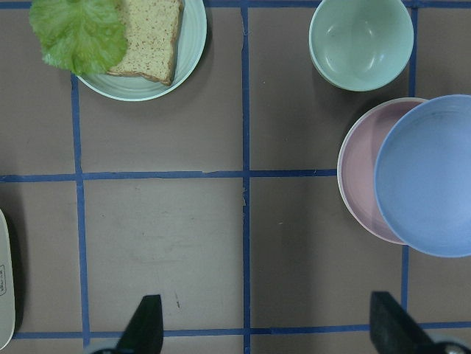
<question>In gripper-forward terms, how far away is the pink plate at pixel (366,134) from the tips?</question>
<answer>34cm</answer>
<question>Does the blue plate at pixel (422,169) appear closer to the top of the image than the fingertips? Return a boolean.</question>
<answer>true</answer>
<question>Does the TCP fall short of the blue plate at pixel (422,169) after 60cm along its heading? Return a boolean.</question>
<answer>false</answer>
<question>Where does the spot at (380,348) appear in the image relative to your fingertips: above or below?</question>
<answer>below</answer>
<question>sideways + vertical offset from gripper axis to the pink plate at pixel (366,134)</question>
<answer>17cm right, 8cm up</answer>
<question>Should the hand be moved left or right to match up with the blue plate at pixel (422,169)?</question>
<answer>right</answer>
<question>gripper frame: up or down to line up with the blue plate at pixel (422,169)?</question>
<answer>up</answer>
